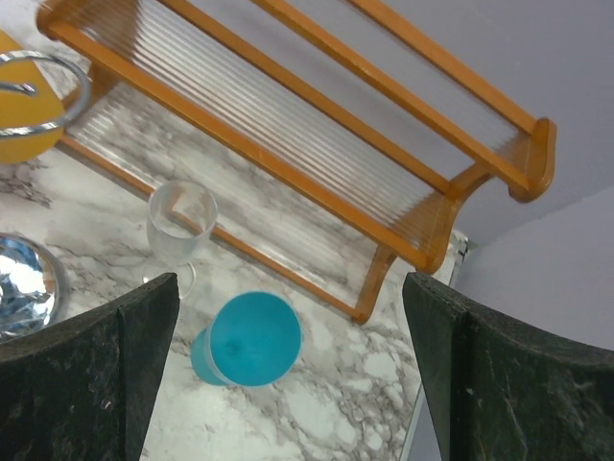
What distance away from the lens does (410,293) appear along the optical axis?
142 millimetres

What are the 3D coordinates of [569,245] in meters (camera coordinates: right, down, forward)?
(0.371, 0.019, 0.532)

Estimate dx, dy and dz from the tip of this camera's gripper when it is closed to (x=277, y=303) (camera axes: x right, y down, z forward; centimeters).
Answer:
(-2.3, 4.9, 20.8)

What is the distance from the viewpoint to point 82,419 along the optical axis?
83 mm

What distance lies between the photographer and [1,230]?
426mm

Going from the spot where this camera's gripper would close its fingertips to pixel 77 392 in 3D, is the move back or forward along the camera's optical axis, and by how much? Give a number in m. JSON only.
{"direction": "back", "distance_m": 0.068}

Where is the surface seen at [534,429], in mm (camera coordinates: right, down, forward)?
(41, 36, 68)

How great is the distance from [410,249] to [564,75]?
281mm

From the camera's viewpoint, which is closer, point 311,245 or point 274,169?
point 274,169

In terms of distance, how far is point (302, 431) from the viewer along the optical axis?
47.2 cm

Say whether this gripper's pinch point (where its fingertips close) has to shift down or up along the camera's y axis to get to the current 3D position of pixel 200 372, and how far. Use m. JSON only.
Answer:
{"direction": "down", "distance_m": 0.143}

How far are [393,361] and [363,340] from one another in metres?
0.06

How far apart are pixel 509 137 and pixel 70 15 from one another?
0.48 meters

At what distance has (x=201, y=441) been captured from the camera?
1.399 feet

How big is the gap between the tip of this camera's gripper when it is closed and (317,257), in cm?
42.4

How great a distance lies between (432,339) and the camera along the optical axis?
0.12 m

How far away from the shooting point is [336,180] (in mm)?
638

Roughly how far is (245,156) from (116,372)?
0.33 metres

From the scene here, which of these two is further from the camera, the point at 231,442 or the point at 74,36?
the point at 231,442

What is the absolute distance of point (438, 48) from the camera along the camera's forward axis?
375 millimetres

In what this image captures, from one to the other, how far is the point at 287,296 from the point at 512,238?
40.9 centimetres

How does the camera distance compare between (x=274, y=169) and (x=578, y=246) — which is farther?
(x=578, y=246)

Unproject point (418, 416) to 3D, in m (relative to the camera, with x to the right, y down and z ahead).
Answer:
(0.160, 0.267, 0.545)

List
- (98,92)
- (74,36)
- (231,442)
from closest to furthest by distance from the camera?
(74,36)
(231,442)
(98,92)

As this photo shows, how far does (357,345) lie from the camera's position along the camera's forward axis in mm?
544

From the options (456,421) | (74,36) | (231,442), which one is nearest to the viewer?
(456,421)

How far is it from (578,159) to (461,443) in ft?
1.84
